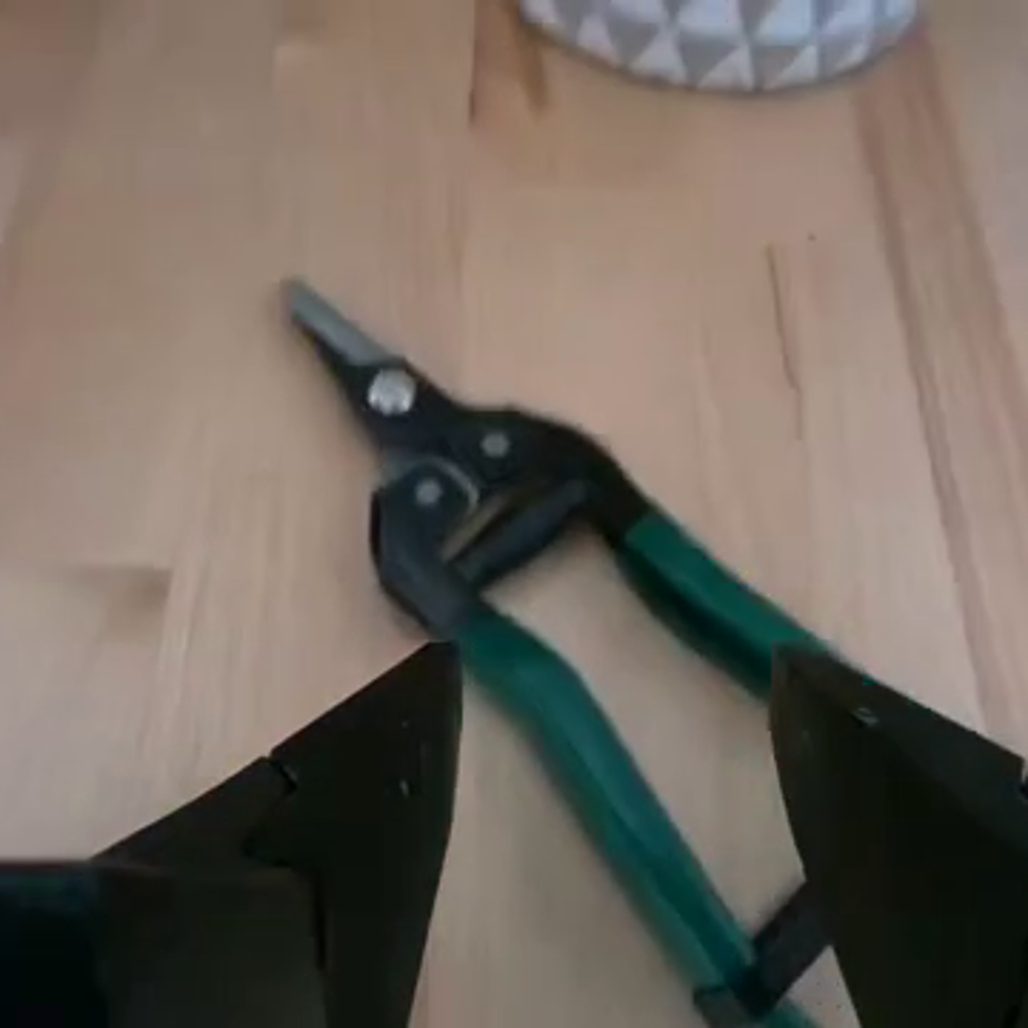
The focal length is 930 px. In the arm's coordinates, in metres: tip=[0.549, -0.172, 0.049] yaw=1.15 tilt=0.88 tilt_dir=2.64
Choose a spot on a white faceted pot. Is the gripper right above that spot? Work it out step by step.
White faceted pot: at (738, 47)
Going straight down, the gripper lands at: (574, 765)
Gap right in the picture ≈ 0.039 m
Gap up in the picture ≈ 0.159 m
Picture right, in the arm's axes = (cos(yaw), sin(yaw)) = (cos(1.15), sin(1.15)) = (0.408, 0.913)
Picture up, in the arm's axes = (-sin(yaw), cos(yaw)) = (-0.913, 0.408)
Move = gap right × picture right + gap up × picture up = 0.039 × (0.408, 0.913) + 0.159 × (-0.913, 0.408) = (-0.129, 0.100) m
Target = tip + move = (0.549, -0.172) + (-0.129, 0.100) = (0.420, -0.072) m
Distance to move = √((-0.129)² + 0.100²) = 0.163 m
Lined up (within 0.02 m)? 0.163 ≥ 0.02, so no
